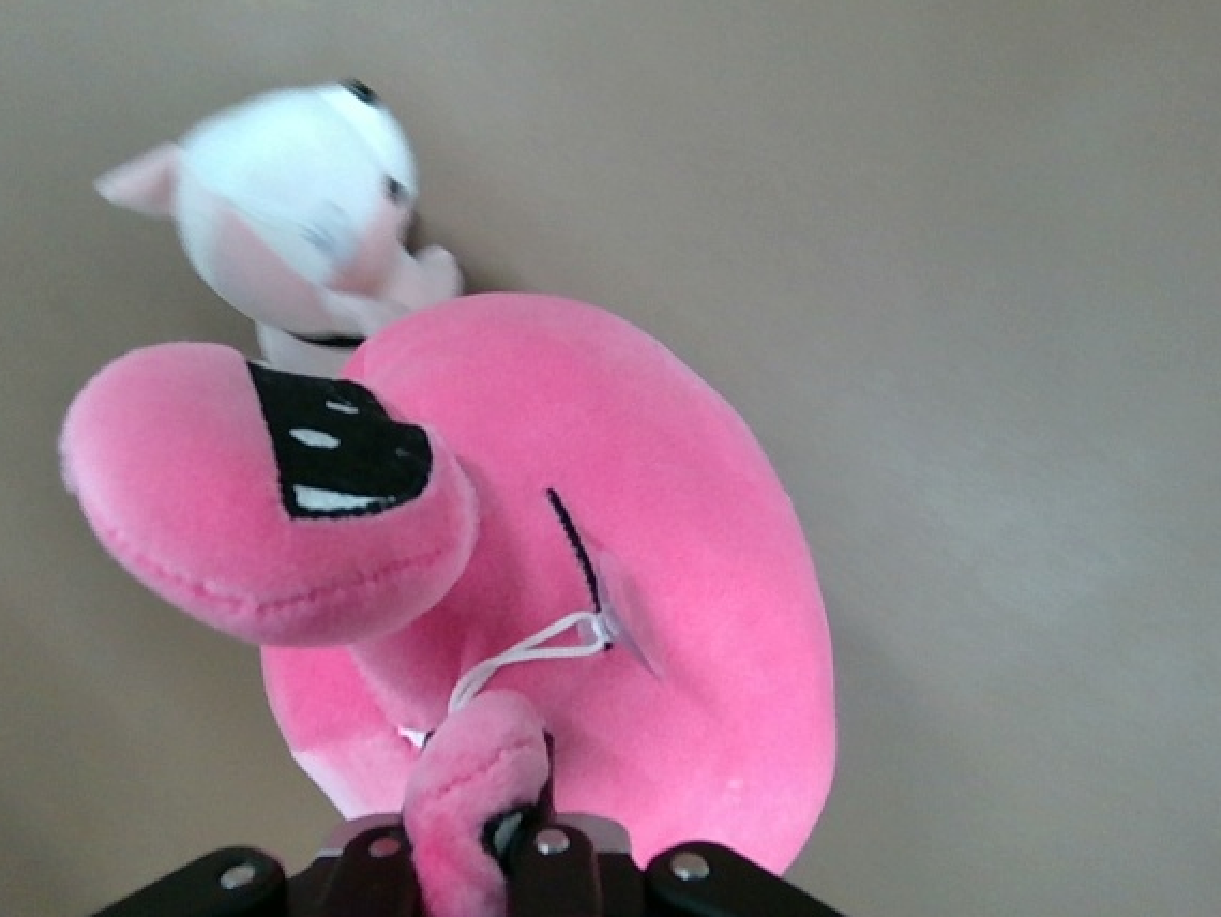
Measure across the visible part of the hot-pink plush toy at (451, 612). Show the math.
Physical size ~ 12.9 cm
Opposite edges: (285, 738), (728, 403)
Size in pixels = sqrt((728 - 285)**2 + (738 - 403)**2) = 555 px
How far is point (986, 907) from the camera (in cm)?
47.4
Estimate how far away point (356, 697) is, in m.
0.177
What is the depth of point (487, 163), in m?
0.488
